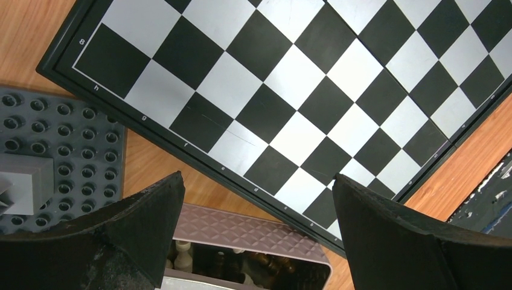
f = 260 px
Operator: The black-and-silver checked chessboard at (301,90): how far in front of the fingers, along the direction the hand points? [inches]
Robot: 3.2 in ahead.
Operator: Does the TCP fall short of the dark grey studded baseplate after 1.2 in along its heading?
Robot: yep
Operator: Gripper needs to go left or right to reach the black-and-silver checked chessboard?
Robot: Easy: right.
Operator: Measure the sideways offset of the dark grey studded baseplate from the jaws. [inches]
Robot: Looks like 5.9 in left.
